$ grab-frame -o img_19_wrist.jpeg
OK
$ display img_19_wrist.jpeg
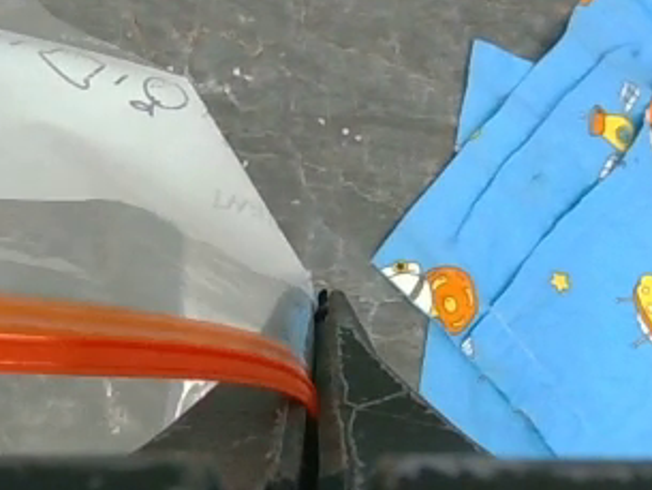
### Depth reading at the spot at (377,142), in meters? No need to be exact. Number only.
0.41

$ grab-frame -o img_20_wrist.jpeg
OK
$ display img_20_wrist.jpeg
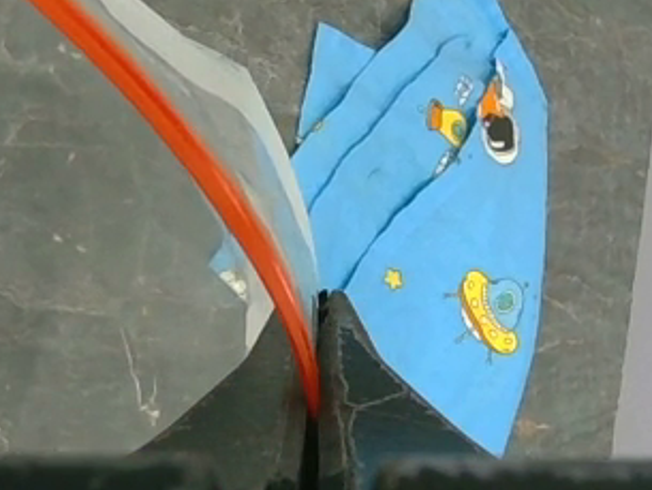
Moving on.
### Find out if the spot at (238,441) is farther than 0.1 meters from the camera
No.

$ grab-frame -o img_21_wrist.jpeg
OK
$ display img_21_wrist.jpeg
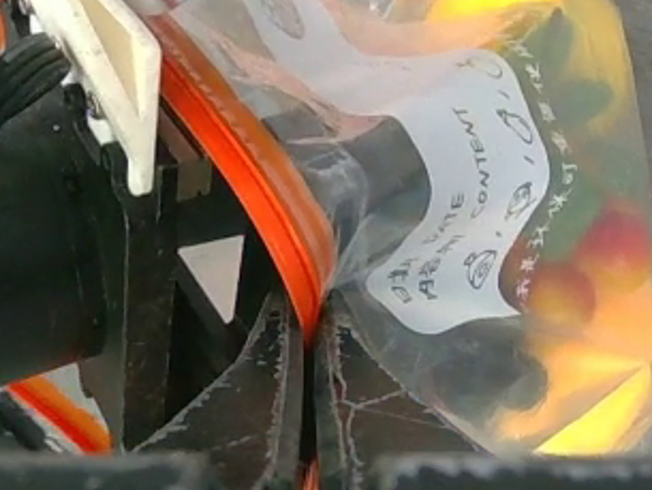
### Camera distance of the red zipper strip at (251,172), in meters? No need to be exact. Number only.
0.13

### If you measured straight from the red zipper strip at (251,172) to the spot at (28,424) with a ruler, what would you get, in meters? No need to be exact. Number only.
0.45

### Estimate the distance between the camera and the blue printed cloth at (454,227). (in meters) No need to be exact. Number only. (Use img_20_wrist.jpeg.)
0.46

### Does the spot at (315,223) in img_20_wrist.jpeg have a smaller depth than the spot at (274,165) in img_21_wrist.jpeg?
No.

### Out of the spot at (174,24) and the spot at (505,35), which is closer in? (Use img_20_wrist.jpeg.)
spot at (174,24)

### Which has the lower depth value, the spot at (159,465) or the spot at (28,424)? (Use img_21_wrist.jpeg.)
spot at (159,465)

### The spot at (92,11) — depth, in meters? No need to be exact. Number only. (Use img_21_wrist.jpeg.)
0.12

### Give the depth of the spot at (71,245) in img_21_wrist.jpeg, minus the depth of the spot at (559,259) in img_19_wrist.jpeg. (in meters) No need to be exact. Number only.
-0.29

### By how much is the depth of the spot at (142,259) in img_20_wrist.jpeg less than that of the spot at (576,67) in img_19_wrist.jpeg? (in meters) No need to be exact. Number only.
0.11

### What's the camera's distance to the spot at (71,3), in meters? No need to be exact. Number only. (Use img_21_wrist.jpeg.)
0.12

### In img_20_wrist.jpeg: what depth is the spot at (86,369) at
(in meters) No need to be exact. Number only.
0.34

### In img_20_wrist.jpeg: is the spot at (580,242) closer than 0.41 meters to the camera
No.

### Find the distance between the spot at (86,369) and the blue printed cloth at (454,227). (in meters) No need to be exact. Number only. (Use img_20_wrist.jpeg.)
0.22

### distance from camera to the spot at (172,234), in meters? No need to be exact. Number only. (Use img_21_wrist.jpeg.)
0.15

